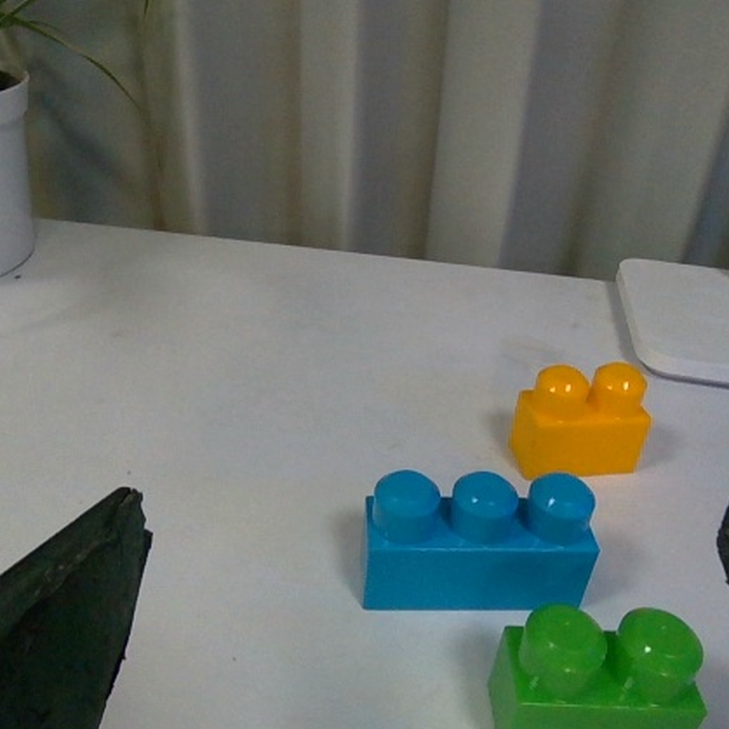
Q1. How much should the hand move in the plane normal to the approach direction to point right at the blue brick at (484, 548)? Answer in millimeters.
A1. right 39 / down 130

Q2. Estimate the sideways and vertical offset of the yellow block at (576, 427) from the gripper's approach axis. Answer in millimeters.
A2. right 100 / down 129

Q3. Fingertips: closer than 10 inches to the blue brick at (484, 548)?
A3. Yes

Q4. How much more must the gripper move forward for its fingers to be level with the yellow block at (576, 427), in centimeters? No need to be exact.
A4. 22

